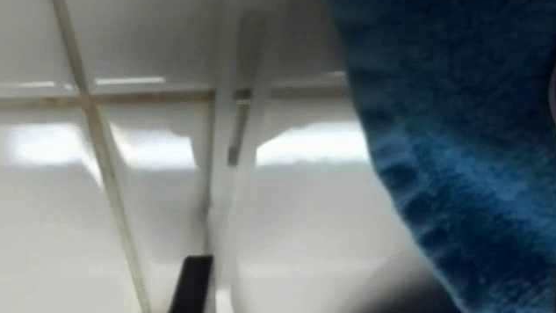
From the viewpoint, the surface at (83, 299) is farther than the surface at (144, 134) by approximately 32 millimeters.
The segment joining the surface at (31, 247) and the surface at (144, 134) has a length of 52 millimeters.
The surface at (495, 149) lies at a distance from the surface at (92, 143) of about 89 millimeters.
